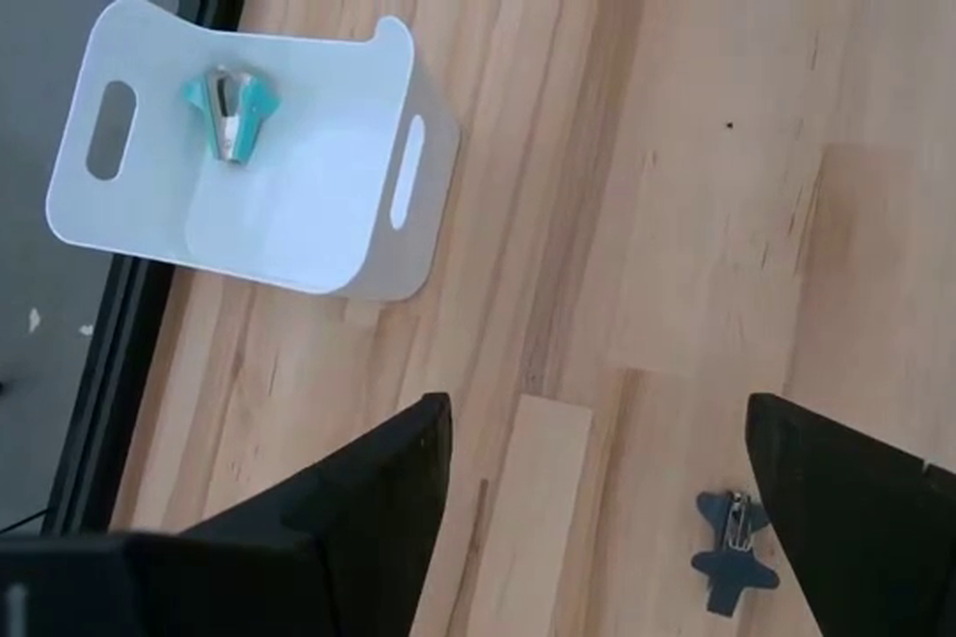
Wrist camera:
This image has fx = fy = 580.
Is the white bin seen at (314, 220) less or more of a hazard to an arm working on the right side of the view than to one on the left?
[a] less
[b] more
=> a
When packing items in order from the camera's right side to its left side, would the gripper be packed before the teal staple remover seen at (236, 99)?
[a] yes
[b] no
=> a
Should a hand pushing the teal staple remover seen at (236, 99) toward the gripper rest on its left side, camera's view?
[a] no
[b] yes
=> b
